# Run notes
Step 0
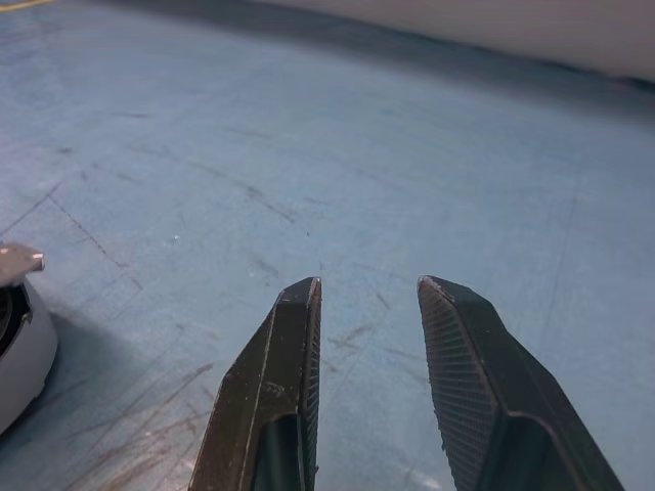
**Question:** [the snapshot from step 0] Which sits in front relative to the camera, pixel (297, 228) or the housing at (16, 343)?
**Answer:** The housing at (16, 343).

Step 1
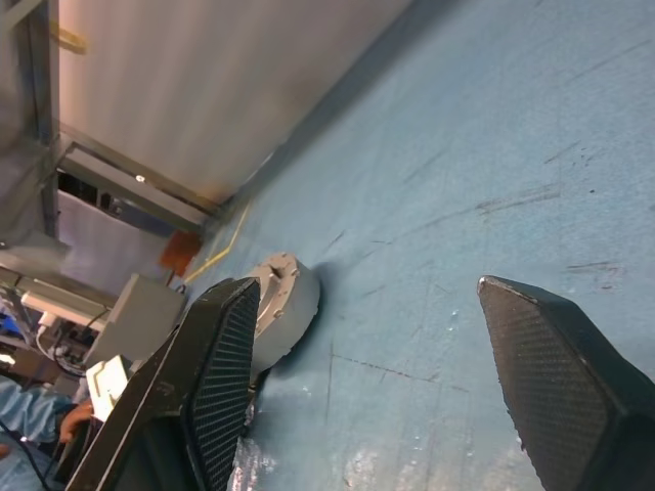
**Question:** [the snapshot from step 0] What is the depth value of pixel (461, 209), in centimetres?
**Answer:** 25.2 centimeters.

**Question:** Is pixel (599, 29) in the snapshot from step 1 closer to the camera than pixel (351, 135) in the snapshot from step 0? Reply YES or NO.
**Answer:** YES.

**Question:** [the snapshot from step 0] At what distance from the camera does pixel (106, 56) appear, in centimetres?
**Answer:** 43.4 centimeters.

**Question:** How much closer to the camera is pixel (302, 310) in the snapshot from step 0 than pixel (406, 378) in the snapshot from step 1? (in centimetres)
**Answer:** 11.2 centimeters.

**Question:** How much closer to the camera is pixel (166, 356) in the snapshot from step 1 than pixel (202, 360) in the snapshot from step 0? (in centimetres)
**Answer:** 10.6 centimeters.

